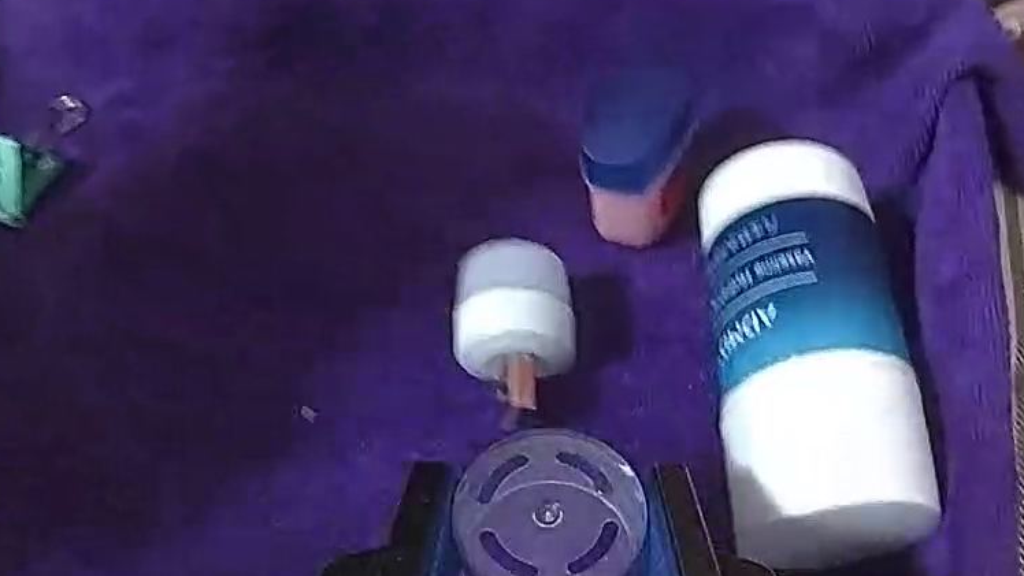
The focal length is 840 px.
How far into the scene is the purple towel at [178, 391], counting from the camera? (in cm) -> approximately 18.1 cm
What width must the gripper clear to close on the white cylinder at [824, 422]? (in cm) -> approximately 3.3 cm
